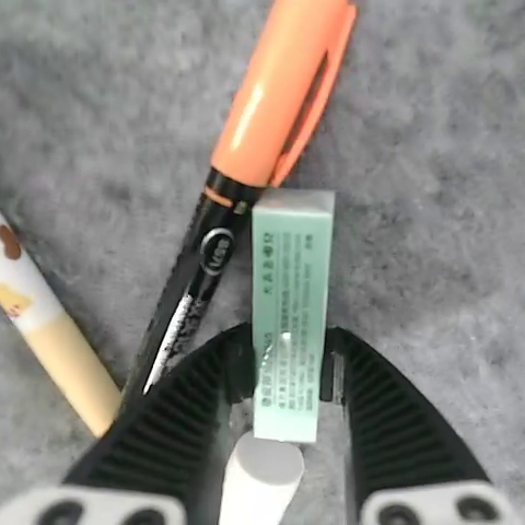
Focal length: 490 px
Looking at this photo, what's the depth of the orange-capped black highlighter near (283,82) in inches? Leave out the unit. 3.8
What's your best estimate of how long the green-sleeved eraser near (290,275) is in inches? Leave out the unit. 2.4
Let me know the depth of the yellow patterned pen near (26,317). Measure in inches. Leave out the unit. 4.8
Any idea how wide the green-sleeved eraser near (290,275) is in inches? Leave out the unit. 0.7
